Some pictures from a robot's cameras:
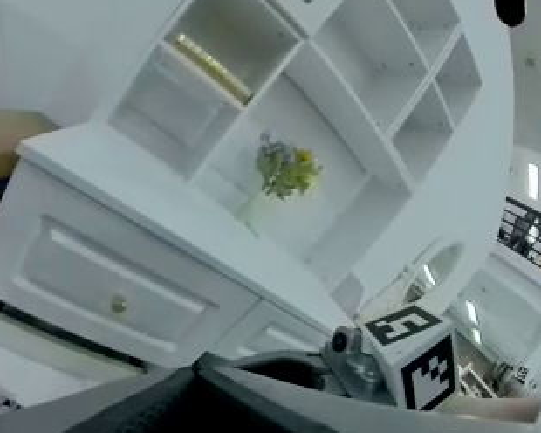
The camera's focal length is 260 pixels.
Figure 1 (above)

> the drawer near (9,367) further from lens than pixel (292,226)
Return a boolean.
False
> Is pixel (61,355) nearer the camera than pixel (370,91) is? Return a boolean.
True
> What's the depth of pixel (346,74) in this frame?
~1.034 meters.
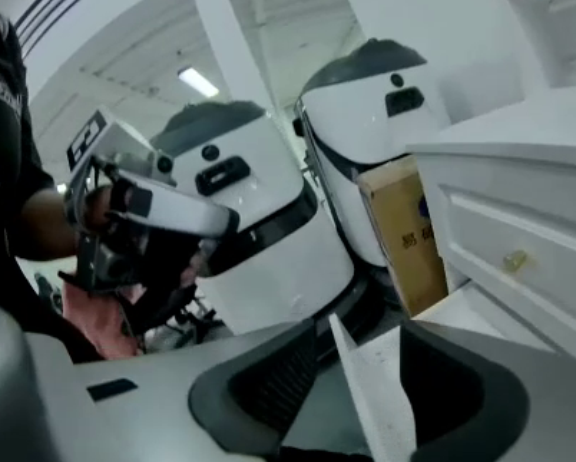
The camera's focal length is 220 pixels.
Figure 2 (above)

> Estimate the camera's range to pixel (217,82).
~3.392 meters.
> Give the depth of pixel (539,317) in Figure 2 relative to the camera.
~0.142 meters.
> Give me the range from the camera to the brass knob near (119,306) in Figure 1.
~0.304 meters.
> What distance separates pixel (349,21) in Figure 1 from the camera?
~0.917 meters.
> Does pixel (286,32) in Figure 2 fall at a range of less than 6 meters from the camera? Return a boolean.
True
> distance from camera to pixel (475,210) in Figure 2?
~0.209 meters.
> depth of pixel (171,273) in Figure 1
~0.346 meters.
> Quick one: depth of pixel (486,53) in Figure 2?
~0.418 meters.
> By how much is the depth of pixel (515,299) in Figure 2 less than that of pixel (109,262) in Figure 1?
0.120 meters.
